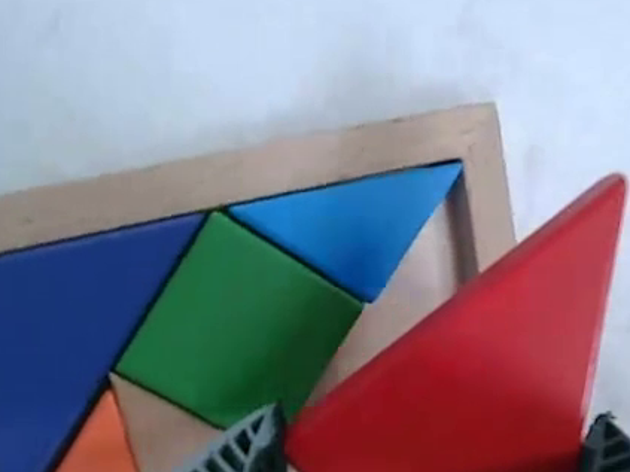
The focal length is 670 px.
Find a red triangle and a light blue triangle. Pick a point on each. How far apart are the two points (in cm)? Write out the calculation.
Red triangle: pixel (443, 451), depth ≈ 11.0 cm
Light blue triangle: pixel (353, 230), depth ≈ 13.4 cm
Difference in the image plane ≈ 4.2 cm
Depth difference = 13.4 - 11.0 = 2.4 cm
Total distance = √(difference in the image plane² + depth difference²) = √(4.2² + 2.4²) = 4.8 cm
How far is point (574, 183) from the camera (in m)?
0.156
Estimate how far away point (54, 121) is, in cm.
12.8
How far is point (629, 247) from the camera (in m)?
0.162
